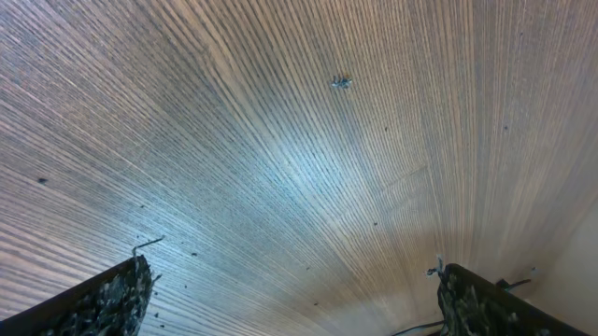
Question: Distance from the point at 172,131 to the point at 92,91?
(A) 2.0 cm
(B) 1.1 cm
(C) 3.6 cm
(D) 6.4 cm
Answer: (C) 3.6 cm

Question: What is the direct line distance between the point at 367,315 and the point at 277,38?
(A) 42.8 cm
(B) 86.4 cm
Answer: (A) 42.8 cm

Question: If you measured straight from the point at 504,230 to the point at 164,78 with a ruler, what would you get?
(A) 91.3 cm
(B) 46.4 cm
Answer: (B) 46.4 cm

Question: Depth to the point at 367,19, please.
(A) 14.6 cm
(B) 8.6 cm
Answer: (A) 14.6 cm

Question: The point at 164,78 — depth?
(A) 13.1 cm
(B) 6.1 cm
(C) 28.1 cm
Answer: (A) 13.1 cm

